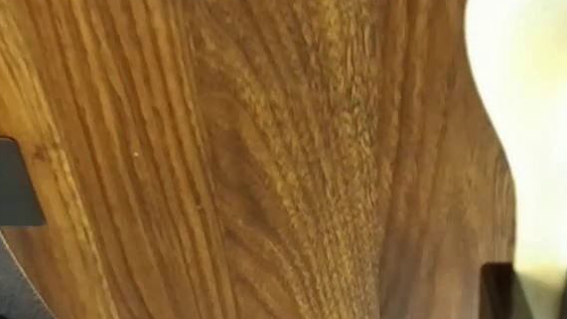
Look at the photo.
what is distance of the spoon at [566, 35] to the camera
The spoon at [566, 35] sits 13.8 cm from the camera.
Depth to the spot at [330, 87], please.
The spot at [330, 87] has a depth from the camera of 31.5 cm.
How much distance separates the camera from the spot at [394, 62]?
The scene depth at the spot at [394, 62] is 30.4 cm.
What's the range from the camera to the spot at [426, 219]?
The photo places the spot at [426, 219] at a depth of 35.0 cm.
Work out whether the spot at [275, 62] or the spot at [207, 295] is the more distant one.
Seen from the camera, of the spot at [275, 62] and the spot at [207, 295] the further one is the spot at [207, 295].
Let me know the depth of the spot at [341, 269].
Looking through the camera, the spot at [341, 269] is about 37.6 cm away.
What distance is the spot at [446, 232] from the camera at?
Along the camera's viewing axis, the spot at [446, 232] is 35.4 cm out.
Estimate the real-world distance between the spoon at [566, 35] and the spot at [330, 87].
Going straight from the spoon at [566, 35] to the spot at [330, 87] covers 18.0 cm.
